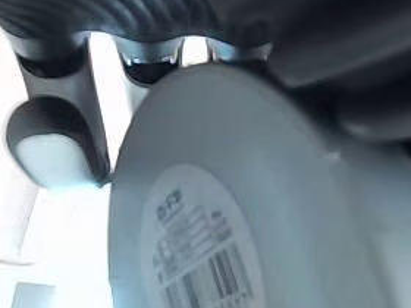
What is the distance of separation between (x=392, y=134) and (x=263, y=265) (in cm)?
3.2

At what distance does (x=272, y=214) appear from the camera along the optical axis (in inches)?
2.88

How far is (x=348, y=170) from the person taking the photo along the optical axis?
59 millimetres

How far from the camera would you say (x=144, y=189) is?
0.10 m

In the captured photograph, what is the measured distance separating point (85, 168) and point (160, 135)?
29 mm

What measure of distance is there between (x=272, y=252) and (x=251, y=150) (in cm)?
1.8

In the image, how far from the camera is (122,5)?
0.08 metres

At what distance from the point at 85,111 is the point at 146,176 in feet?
0.08

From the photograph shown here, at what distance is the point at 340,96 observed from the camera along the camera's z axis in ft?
0.21

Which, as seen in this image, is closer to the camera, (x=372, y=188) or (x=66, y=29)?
(x=372, y=188)

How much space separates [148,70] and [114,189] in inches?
1.28

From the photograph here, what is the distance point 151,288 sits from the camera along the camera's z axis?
0.11 meters

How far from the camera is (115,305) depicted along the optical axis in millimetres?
120

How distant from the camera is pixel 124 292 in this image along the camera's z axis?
11.5 cm

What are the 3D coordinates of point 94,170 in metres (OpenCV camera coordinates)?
(-0.029, 0.004, 0.118)

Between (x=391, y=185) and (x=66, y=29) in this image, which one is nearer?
(x=391, y=185)

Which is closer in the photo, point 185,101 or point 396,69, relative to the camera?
point 396,69

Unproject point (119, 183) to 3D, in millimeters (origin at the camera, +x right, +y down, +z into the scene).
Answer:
(-22, 8, 115)

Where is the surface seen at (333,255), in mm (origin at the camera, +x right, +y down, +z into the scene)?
(18, 15, 62)

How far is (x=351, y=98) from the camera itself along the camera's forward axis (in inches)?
2.43

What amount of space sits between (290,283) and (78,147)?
0.06 m
